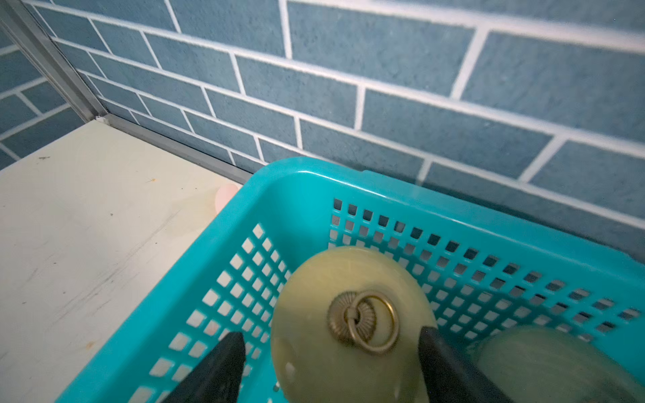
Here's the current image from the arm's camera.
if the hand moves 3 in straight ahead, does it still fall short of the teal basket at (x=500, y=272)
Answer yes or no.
No.

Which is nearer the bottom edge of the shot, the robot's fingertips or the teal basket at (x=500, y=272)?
The robot's fingertips.

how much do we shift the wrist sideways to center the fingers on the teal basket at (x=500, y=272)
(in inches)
Right by 4 in.

